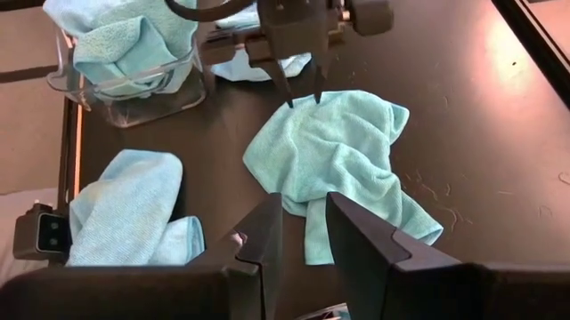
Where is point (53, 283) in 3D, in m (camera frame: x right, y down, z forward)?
(-0.028, 0.015, 0.034)

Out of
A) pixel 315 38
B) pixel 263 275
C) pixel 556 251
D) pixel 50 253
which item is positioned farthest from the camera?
pixel 556 251

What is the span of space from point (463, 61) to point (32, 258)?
0.631m

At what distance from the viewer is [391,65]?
1.488ft

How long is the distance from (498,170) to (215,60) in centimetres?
38.6

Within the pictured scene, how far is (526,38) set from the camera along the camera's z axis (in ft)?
1.551

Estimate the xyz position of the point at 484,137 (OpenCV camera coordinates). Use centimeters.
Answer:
(28.3, -3.0, 40.5)

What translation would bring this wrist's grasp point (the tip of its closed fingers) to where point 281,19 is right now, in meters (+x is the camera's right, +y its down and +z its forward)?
(-0.012, -0.126, 0.113)

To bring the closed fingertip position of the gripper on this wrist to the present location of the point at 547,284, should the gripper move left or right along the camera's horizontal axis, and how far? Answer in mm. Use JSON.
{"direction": "right", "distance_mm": 22}

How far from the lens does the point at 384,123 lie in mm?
392

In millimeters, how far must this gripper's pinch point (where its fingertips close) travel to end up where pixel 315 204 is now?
236

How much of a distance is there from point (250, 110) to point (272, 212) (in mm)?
352

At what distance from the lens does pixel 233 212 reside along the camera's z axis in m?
0.367

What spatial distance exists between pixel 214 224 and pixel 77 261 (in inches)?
5.66

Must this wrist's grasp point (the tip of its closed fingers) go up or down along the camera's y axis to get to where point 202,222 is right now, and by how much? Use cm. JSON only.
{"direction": "down", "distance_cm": 6.1}

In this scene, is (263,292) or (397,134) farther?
(397,134)

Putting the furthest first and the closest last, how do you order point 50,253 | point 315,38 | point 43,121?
point 43,121, point 50,253, point 315,38

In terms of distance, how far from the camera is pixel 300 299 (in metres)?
0.328

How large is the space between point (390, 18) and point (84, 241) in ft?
1.238

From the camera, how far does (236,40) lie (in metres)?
0.285

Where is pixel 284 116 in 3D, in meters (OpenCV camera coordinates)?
(0.001, -0.057, 0.399)

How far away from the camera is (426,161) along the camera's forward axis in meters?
0.392

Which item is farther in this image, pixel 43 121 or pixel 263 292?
pixel 43 121

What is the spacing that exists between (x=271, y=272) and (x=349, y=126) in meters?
0.346

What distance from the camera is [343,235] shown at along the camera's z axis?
88 millimetres

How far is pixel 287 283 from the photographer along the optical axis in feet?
1.097

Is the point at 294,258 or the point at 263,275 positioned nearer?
the point at 263,275
